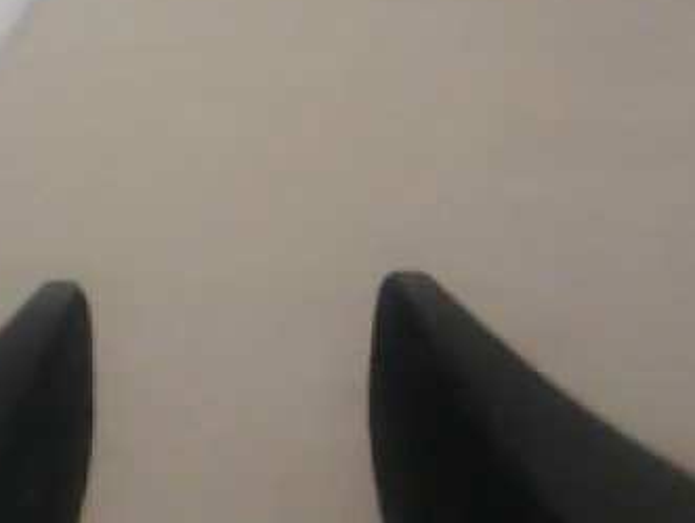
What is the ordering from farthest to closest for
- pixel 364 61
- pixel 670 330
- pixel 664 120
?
pixel 364 61, pixel 664 120, pixel 670 330

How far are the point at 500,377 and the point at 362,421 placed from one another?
30.4 centimetres

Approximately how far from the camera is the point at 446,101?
0.484 metres

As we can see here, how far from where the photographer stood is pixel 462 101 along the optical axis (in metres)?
0.482

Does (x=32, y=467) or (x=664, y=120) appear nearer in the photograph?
(x=32, y=467)

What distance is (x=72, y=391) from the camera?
10.5cm

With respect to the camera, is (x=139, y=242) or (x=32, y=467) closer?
(x=32, y=467)

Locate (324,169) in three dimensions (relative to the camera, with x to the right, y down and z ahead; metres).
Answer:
(-0.010, -0.042, 0.477)

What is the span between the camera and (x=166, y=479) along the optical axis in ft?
1.315

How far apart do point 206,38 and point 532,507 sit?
1.676ft

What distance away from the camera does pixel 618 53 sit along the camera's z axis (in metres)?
0.474

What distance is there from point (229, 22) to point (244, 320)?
7.96 inches

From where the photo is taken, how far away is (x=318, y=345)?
0.420 m

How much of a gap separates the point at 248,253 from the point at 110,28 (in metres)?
0.208

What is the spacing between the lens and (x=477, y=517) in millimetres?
87

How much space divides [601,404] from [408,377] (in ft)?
0.946

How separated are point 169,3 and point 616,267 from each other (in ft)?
1.022

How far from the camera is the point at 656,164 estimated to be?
43.2 cm

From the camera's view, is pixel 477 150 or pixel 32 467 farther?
pixel 477 150

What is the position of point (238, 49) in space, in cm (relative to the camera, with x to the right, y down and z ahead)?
(-5.8, -11.4, 54.6)

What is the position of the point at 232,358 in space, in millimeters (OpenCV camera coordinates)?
(-47, 39, 426)

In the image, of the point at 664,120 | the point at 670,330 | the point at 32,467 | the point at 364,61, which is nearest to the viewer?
the point at 32,467

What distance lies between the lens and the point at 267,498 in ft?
1.270
